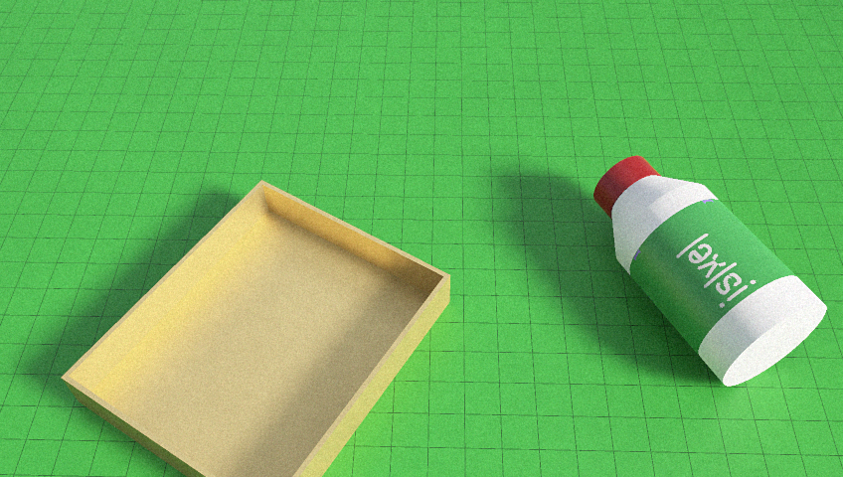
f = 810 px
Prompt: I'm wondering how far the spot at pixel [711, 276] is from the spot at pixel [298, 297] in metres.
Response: 0.179 meters

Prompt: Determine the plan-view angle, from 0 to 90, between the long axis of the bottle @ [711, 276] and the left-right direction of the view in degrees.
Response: 62°

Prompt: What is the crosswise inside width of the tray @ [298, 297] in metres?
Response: 0.102 meters

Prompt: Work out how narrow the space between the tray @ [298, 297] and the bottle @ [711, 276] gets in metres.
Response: 0.075 meters

